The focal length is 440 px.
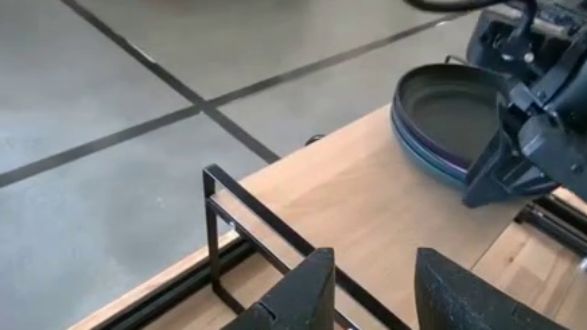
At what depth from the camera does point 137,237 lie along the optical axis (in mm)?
1605

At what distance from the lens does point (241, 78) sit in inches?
101.56

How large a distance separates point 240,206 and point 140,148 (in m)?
1.745

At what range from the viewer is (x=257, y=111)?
2337mm

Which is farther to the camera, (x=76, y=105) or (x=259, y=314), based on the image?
(x=76, y=105)

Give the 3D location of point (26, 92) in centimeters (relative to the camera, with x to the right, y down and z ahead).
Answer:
(-125.9, -34.0, 222.9)

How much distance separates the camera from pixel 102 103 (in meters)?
2.239

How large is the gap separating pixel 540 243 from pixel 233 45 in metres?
2.582

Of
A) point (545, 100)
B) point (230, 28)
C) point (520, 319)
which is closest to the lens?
point (520, 319)

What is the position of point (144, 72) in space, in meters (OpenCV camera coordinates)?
(-0.802, -0.503, 2.514)

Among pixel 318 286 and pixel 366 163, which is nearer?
pixel 318 286

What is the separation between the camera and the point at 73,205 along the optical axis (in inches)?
66.91

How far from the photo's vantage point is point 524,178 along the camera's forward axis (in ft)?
0.997

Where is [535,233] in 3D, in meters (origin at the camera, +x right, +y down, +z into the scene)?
(0.354, 0.100, 0.598)

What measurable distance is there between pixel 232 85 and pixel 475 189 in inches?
90.04

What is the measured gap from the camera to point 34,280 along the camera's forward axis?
4.706 ft

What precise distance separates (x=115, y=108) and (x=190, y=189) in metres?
0.687

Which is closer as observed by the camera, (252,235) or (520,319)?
(520,319)

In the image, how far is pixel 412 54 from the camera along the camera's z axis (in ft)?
10.404

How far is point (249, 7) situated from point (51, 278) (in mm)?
2530

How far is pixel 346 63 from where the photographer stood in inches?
113.87

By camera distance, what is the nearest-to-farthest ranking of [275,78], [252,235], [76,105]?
[252,235] < [76,105] < [275,78]

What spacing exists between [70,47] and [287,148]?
143.0 centimetres
